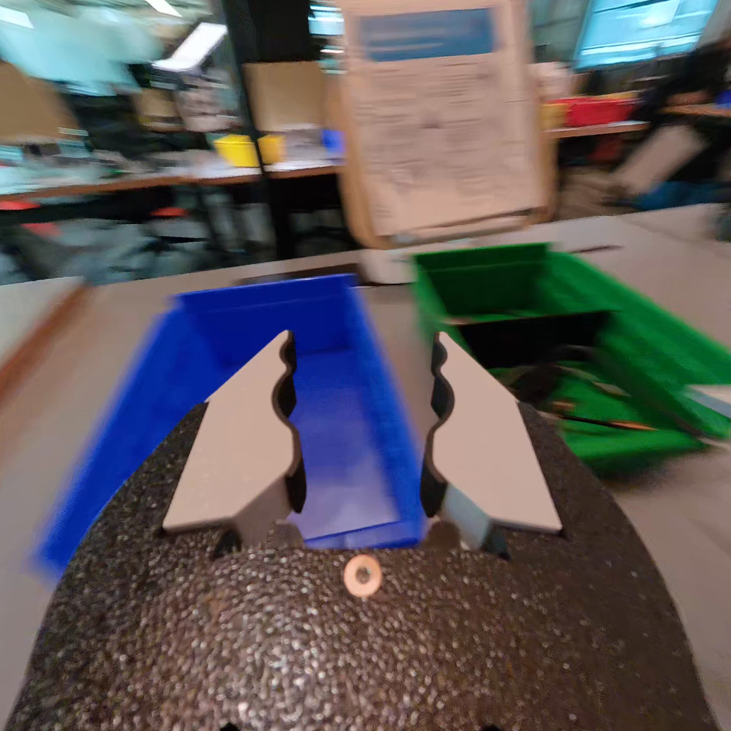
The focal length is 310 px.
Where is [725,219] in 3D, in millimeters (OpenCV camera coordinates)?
(760, -309, 647)

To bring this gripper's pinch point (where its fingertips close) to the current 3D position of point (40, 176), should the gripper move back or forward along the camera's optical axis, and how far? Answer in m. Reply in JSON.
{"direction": "forward", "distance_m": 1.300}

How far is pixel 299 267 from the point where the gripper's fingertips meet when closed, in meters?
0.54

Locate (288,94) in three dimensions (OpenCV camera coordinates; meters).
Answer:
(-0.335, -1.176, 1.332)

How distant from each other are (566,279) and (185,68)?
1.52 meters

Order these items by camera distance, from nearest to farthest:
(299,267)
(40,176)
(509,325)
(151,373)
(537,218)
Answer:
(151,373) < (509,325) < (537,218) < (299,267) < (40,176)

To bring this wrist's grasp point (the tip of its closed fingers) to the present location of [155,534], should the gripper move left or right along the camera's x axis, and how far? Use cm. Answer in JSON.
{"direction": "left", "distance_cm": 4.1}

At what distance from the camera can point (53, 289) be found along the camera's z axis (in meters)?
0.55

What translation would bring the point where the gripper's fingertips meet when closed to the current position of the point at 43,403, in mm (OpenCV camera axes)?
(-399, 61, 227)

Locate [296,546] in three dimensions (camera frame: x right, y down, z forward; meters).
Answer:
(-0.013, 0.034, 0.057)

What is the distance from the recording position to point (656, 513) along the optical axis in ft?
0.84

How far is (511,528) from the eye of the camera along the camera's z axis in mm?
61

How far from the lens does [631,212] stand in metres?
2.91

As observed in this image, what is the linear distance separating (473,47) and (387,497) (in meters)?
0.61

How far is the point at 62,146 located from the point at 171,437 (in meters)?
2.22

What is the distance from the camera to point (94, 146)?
5.080 feet

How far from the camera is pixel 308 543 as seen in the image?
0.20 m

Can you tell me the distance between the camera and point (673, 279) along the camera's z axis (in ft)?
1.77

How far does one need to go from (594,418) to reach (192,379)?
440 mm

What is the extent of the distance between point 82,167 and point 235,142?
2.657 feet

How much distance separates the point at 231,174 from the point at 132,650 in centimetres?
176.3

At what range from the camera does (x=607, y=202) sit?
3106 millimetres

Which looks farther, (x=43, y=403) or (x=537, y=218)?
(x=537, y=218)

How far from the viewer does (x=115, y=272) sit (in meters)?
2.38

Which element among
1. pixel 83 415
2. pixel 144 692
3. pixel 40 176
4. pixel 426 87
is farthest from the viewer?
pixel 40 176

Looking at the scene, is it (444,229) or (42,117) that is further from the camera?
(42,117)

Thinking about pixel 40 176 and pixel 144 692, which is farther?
pixel 40 176
